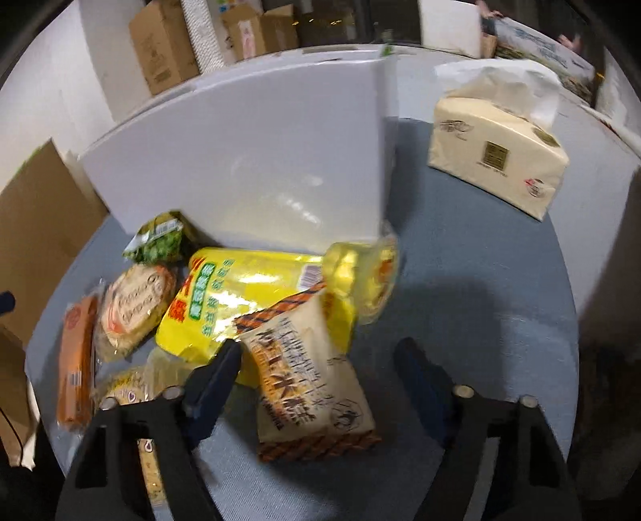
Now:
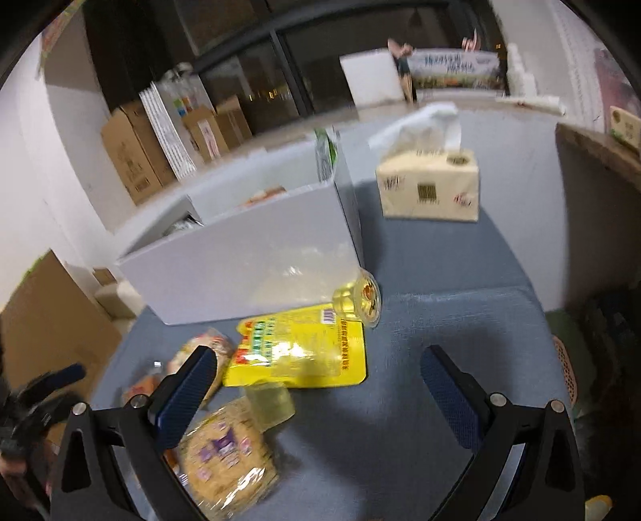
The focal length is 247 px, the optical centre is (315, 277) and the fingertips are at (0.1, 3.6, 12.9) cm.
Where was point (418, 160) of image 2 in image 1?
[495, 114]
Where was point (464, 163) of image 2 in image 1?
[552, 145]
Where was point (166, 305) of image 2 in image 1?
[124, 205]
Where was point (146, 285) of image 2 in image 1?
[106, 178]
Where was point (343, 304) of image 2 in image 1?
[338, 270]
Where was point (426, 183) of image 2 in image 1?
[498, 145]
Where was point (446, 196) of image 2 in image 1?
[515, 173]
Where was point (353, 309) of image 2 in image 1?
[351, 285]
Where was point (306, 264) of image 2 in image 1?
[305, 196]
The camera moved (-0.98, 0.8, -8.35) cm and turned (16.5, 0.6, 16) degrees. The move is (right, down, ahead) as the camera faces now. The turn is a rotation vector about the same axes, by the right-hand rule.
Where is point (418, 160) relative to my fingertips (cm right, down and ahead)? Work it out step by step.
Match in image 1: (495, 114)
Lens distortion: too large to triangulate
Estimated depth ≈ 26.4 cm
Right of the camera ≈ 12.8 cm
Down from the camera ≈ -14.6 cm
Offset = (right, down, depth) - fingertips = (12.8, -14.6, 26.4) - (0.1, 3.6, 12.9) = (12.7, -18.2, 13.5) cm
Between the fingers? no
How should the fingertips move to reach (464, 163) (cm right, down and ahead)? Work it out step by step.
Match in image 1: (552, 145)
Lens distortion: too large to triangulate
Estimated depth ≈ 23.0 cm
Right of the camera ≈ 17.6 cm
Down from the camera ≈ -13.5 cm
Offset = (right, down, depth) - fingertips = (17.6, -13.5, 23.0) - (0.1, 3.6, 12.9) = (17.5, -17.1, 10.1) cm
Between the fingers? no
